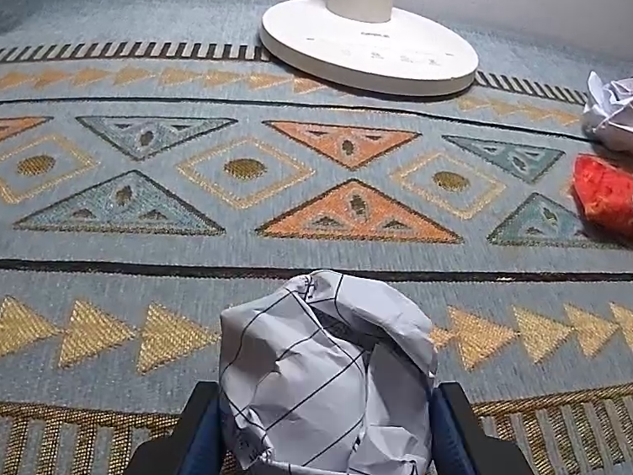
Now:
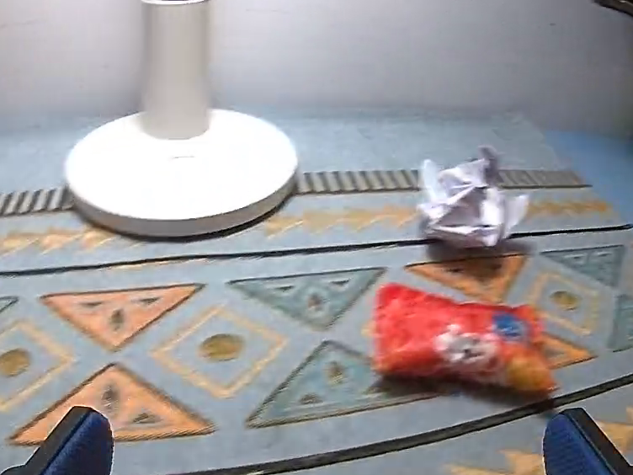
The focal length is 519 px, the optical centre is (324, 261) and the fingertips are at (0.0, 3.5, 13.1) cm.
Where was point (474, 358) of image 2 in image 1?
out of view
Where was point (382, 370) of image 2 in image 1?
[589, 217]
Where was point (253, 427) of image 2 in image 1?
[495, 243]
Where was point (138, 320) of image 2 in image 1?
[368, 150]
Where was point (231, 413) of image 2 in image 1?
[473, 230]
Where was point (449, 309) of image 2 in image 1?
out of view
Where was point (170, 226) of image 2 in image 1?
[380, 83]
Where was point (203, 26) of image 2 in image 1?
out of view
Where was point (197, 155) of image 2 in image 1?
[388, 35]
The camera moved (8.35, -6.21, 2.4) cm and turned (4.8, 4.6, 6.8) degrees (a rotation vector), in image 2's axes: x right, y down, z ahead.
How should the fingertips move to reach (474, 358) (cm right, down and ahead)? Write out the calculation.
In image 1: out of view, so can't triangulate
Depth: about 20.8 cm
Right of the camera: about 6.3 cm
Down from the camera: about 4.1 cm
Offset = (right, down, depth) - fingertips = (6.3, 4.1, 20.8) - (0.0, 3.5, 13.1) = (6.3, 0.6, 7.7) cm
If I closed now, would that point be between the fingertips? no
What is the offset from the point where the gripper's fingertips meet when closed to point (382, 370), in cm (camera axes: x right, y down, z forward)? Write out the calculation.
In image 1: (589, 217)
Lens distortion: too large to triangulate
Depth: about 21.1 cm
Right of the camera: about 2.4 cm
Down from the camera: about 4.6 cm
Offset = (right, down, depth) - fingertips = (2.4, 4.6, 21.1) - (0.0, 3.5, 13.1) = (2.4, 1.1, 8.0) cm
If I closed now, would that point be between the fingertips? no
